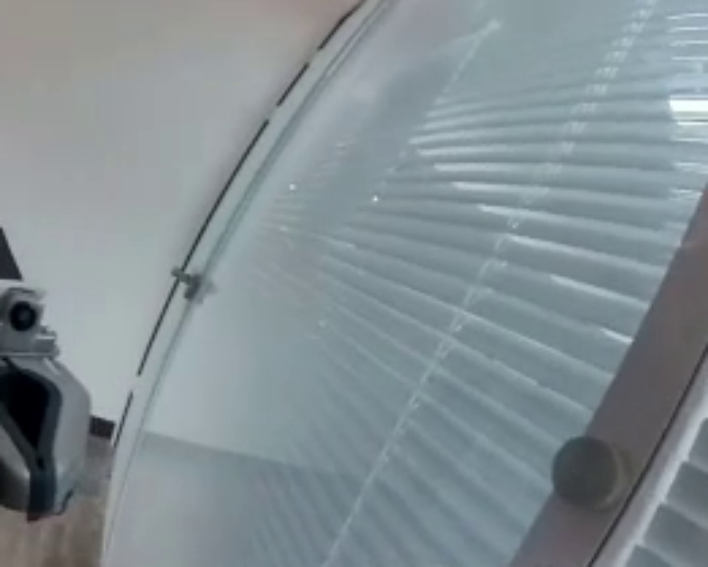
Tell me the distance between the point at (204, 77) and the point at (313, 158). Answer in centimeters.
It's about 124.6 centimeters.

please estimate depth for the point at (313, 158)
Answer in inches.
Somewhere near 31.2 inches.

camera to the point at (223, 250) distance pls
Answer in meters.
1.019 meters or so.

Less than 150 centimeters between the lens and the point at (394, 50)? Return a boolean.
True

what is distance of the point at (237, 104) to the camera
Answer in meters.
1.789 meters.

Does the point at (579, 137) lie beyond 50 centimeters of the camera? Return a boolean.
False

